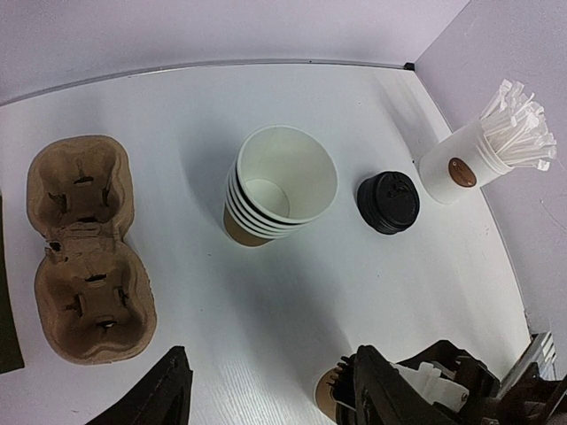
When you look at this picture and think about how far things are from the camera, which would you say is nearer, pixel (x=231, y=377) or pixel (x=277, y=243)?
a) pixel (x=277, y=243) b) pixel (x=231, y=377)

b

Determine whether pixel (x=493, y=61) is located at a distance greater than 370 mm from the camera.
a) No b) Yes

b

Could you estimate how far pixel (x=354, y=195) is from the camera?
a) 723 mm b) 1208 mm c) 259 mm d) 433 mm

d

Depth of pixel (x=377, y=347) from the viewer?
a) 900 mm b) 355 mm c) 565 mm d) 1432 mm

b

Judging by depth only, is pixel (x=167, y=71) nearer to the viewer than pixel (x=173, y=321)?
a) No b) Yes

a

